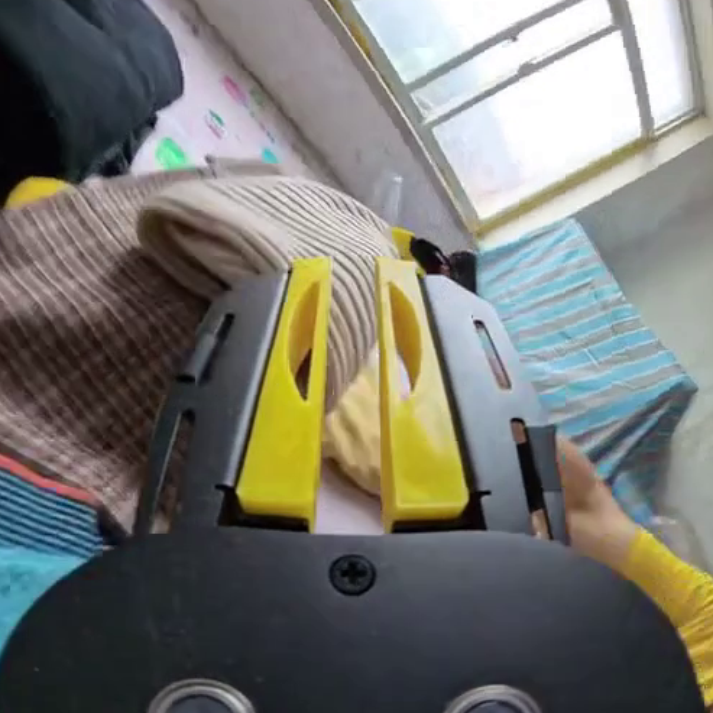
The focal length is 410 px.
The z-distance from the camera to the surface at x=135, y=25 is sixty-five centimetres.
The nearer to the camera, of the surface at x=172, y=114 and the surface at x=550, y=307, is the surface at x=172, y=114.
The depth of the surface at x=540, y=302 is two hundred twenty-eight centimetres.
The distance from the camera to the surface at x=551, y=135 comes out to two hundred twenty-six centimetres.
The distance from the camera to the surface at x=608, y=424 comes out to one hundred seventy-five centimetres.
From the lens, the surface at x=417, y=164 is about two hundred nineteen centimetres away.
